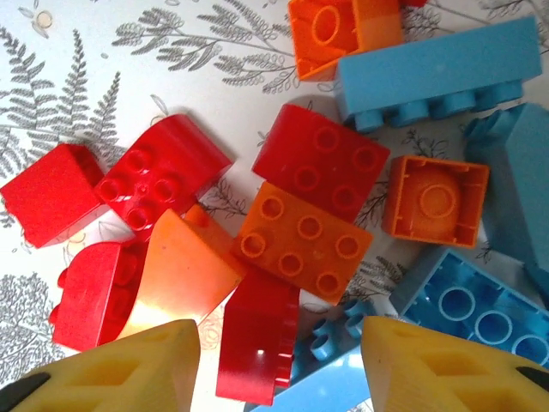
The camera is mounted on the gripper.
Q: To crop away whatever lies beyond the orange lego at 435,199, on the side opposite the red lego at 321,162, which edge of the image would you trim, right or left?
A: right
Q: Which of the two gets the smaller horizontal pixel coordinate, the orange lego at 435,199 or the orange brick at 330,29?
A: the orange brick
